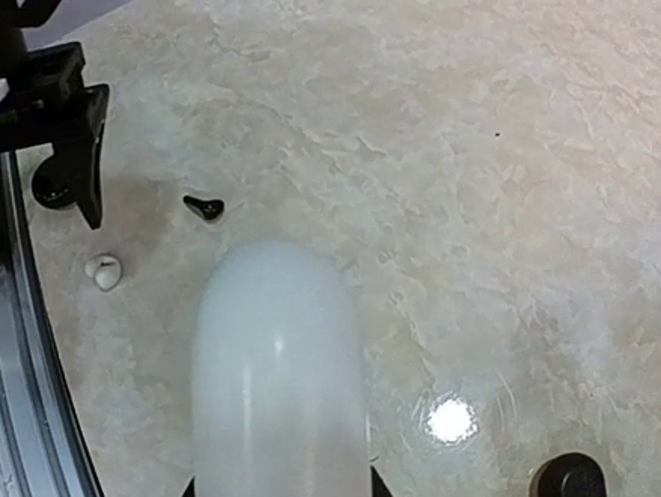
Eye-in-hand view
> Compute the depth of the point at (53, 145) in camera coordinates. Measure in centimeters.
approximately 21.1 cm
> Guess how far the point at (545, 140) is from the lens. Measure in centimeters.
approximately 35.8 cm
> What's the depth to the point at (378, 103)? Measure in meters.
approximately 0.385 m
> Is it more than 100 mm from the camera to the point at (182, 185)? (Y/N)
Y
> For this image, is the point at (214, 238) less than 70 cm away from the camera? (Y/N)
Y
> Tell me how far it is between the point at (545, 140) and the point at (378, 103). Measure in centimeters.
approximately 13.2 cm
